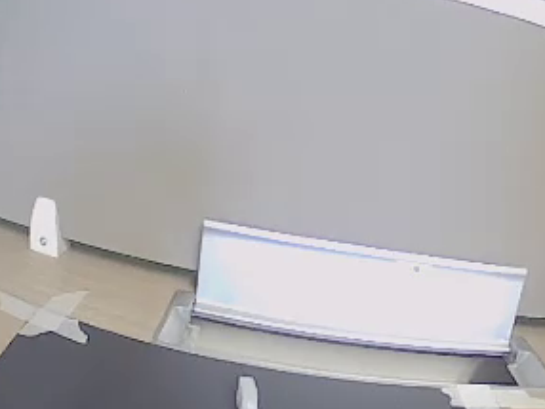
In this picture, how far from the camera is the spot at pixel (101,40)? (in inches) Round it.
19 inches
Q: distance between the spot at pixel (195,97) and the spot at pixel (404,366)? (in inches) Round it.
13 inches
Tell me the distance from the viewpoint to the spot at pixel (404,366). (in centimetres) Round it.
49 centimetres
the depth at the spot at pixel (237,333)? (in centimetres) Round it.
50 centimetres
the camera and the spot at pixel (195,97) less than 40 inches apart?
yep
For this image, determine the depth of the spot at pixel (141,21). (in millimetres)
472 millimetres
